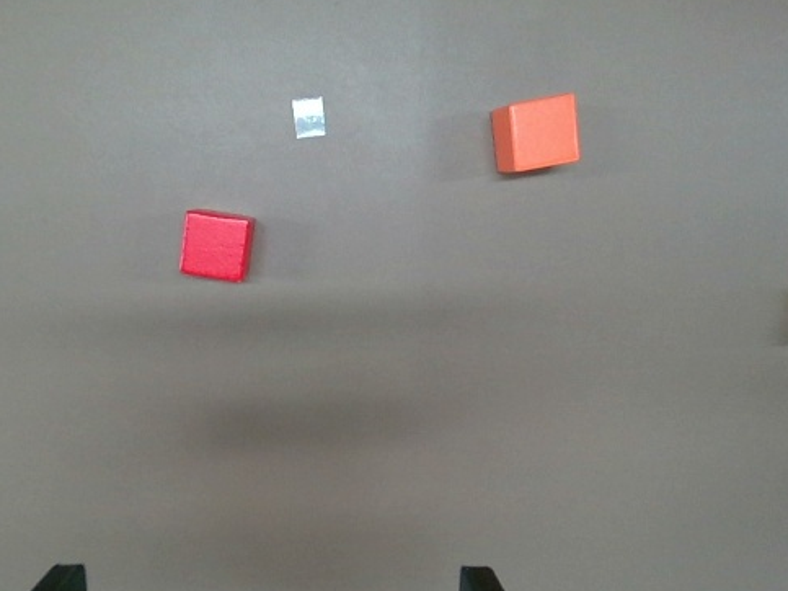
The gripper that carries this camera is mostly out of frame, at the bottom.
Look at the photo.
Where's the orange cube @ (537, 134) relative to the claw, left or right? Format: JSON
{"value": "right"}
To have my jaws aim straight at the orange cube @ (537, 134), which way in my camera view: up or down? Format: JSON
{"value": "up"}
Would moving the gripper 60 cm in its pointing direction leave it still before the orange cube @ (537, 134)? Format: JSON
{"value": false}
